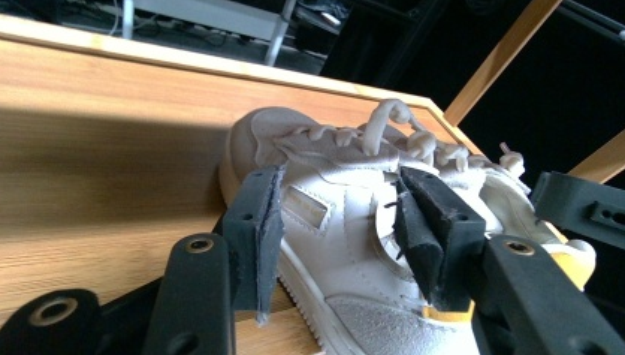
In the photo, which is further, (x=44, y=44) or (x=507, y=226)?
(x=44, y=44)

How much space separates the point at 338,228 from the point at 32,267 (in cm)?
11.1

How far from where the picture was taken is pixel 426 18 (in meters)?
1.347

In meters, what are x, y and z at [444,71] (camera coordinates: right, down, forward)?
(0.570, -0.457, 1.392)

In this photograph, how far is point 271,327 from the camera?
0.429 ft

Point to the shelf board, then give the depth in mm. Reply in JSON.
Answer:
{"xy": [108, 161], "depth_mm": 157}

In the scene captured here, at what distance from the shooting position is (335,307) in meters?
0.111

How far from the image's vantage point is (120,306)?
2.41 inches

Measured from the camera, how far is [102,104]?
0.180 m

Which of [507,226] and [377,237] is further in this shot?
[507,226]

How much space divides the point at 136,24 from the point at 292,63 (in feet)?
3.107

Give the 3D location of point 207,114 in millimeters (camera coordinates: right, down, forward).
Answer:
(-69, -41, 213)

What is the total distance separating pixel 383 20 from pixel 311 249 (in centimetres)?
149.5

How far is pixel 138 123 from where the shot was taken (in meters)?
0.182

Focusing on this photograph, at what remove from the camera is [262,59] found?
85.40 inches

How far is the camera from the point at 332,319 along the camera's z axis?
0.107 meters

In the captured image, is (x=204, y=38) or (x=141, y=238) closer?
(x=141, y=238)

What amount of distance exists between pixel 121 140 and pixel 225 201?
0.063 metres
